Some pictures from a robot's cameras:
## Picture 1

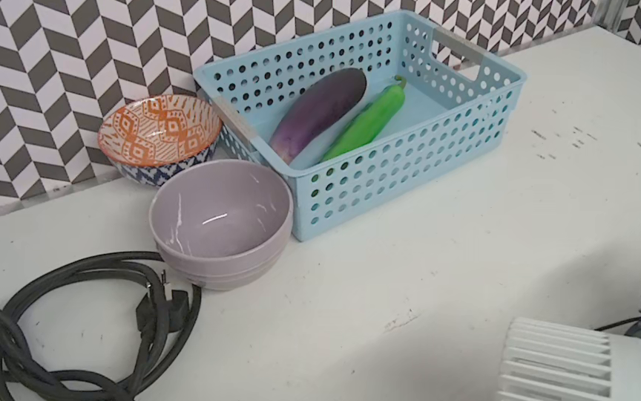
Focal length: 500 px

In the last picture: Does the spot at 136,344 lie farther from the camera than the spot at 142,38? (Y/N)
N

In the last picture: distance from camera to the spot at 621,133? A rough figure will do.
61 cm

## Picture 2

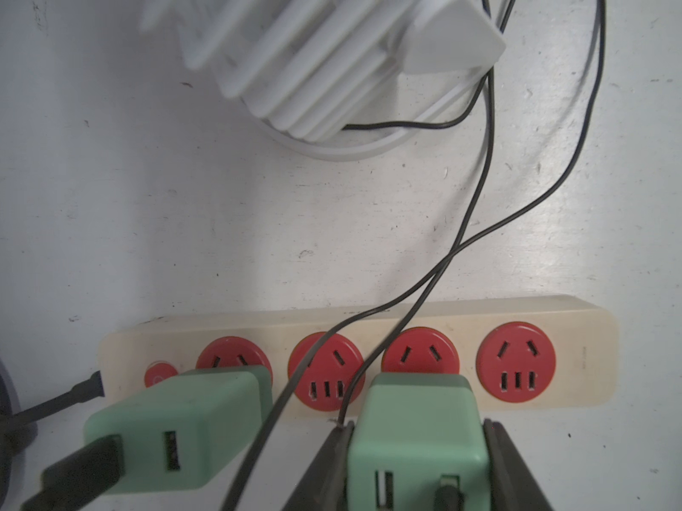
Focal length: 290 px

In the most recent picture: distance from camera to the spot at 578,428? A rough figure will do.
14 cm

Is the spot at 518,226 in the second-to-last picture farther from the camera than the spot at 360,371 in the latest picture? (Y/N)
Y

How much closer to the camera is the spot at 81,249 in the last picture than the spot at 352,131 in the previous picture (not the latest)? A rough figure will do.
32 cm

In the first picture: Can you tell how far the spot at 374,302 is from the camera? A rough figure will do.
41 cm

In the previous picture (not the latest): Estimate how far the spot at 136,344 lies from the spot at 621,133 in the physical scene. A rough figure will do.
58 cm

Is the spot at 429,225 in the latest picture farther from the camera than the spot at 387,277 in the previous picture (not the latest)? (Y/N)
N

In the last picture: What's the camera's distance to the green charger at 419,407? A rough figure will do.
9 cm

